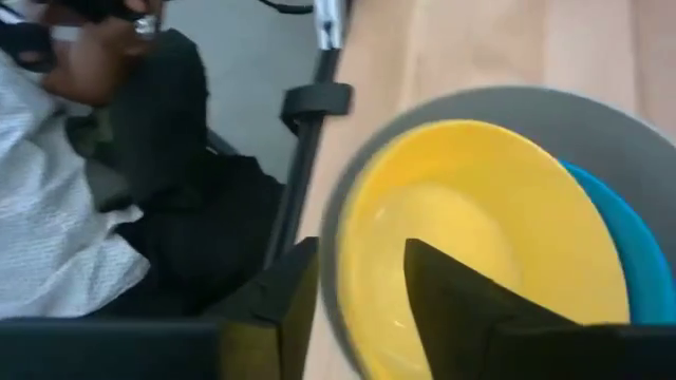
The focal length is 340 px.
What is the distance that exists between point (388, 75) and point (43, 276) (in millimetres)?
508

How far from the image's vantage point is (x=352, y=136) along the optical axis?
0.26 metres

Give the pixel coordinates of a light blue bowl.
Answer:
[636, 247]

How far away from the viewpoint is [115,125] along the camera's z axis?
492 mm

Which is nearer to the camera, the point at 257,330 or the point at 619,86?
the point at 257,330

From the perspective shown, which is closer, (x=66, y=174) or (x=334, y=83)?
(x=334, y=83)

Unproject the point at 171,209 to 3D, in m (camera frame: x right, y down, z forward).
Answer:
(-0.243, 0.026, 0.505)

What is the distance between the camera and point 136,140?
48.1 centimetres

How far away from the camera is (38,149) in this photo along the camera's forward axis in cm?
47.3

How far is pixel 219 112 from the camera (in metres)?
1.37

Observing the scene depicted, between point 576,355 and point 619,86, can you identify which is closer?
point 576,355

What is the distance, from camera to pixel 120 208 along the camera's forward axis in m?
0.52

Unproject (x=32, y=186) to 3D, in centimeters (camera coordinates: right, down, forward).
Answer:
(-40.8, -0.7, 45.5)

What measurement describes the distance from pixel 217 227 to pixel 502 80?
425mm

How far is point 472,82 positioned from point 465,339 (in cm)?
21.0

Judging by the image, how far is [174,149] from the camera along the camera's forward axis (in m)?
0.49

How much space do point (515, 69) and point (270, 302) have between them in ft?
0.77

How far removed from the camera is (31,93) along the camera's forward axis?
19.13 inches
